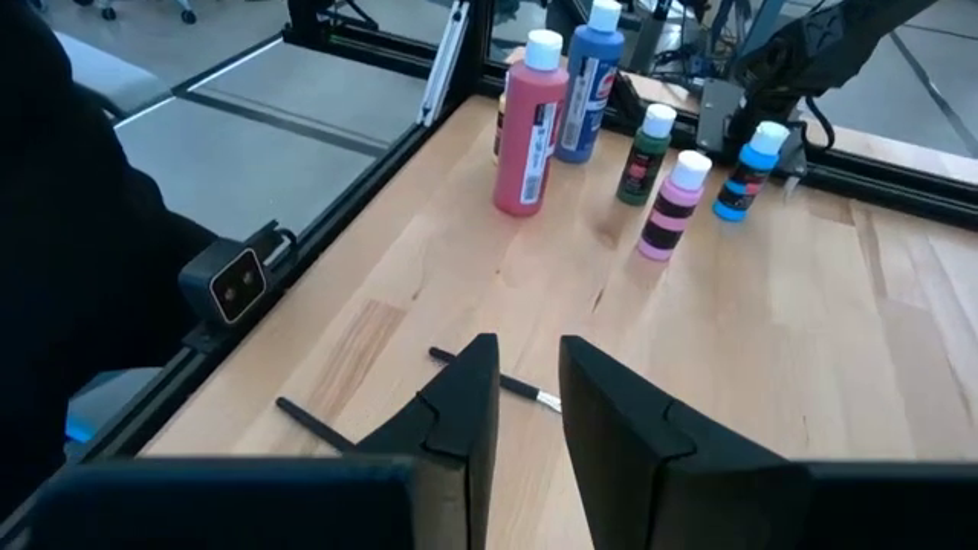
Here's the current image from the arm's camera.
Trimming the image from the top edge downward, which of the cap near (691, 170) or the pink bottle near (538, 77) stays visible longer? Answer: The cap
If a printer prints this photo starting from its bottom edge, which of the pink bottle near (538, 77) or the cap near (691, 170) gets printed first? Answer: The cap
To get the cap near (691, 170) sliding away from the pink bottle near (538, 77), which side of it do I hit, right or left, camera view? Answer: Left
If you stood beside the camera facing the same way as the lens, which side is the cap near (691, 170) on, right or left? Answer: Right
